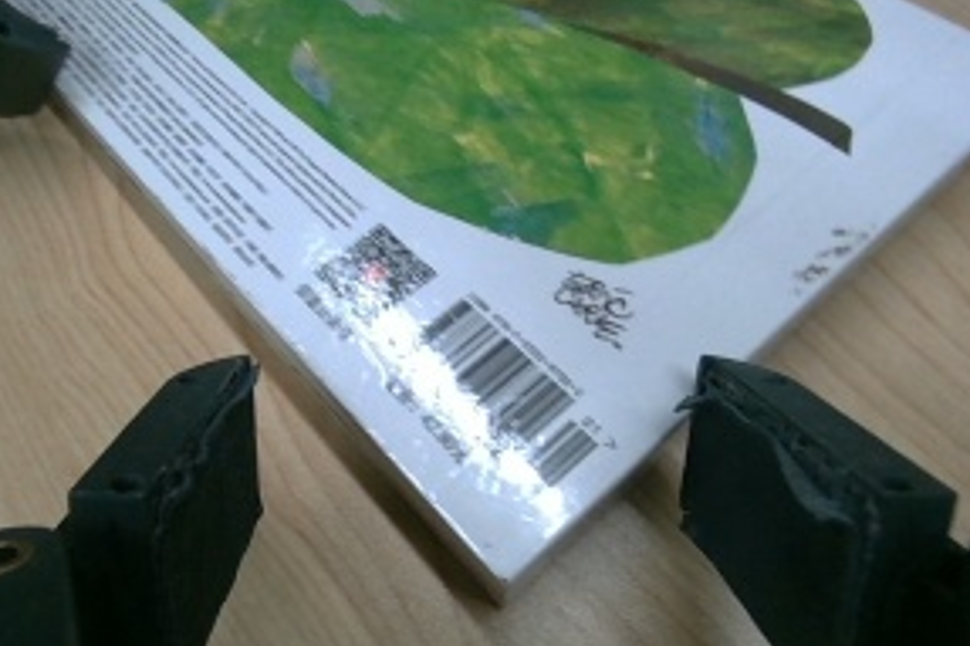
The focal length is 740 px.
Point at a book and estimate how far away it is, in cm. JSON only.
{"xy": [525, 170], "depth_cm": 11.3}
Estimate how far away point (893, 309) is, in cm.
12.5
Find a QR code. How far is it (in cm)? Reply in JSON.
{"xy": [373, 275], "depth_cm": 10.5}
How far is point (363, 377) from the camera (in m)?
0.100
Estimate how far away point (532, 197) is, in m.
0.110
